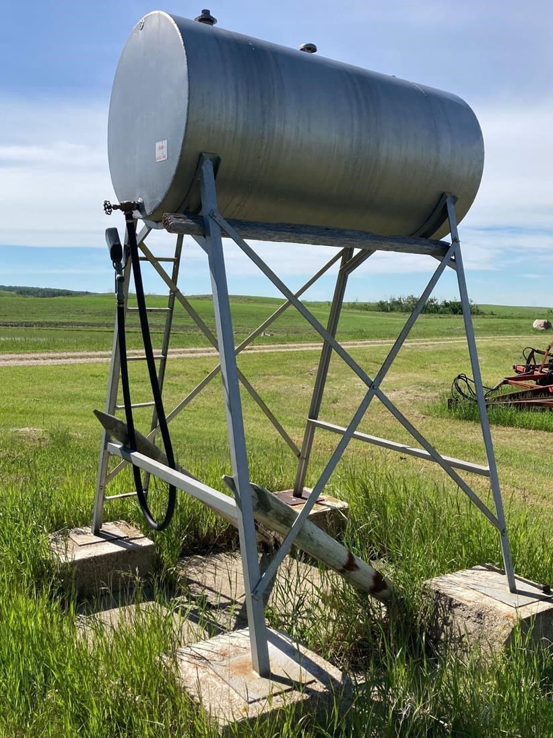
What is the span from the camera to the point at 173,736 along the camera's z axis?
3.59m

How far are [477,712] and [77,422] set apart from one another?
1043cm

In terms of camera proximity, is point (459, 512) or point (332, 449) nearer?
point (459, 512)

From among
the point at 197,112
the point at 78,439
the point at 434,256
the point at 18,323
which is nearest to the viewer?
the point at 197,112

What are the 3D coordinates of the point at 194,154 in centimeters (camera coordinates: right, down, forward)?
(-55, -145, 475)

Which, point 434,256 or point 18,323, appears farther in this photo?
point 18,323

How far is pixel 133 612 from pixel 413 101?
4670 mm

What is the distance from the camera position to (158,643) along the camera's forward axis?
4238 millimetres

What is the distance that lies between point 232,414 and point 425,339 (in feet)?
120

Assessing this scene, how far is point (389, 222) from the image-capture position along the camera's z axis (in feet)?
19.7

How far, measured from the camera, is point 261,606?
4.26 meters

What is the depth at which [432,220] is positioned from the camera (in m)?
6.16

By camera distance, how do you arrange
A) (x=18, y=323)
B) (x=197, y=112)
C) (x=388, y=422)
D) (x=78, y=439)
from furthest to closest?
1. (x=18, y=323)
2. (x=388, y=422)
3. (x=78, y=439)
4. (x=197, y=112)

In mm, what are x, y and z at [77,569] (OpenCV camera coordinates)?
(-1628, 1631, 5845)

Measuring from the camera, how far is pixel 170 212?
5138 mm

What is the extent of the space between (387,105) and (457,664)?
13.4 ft

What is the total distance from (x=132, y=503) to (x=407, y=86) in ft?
15.1

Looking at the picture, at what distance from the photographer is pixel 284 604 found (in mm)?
5035

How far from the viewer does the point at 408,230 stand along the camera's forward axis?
20.3 feet

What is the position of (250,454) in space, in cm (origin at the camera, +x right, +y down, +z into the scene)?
(-37, 120, 999)

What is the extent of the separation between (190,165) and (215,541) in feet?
12.8

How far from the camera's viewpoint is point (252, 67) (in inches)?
193

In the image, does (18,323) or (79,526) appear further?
(18,323)
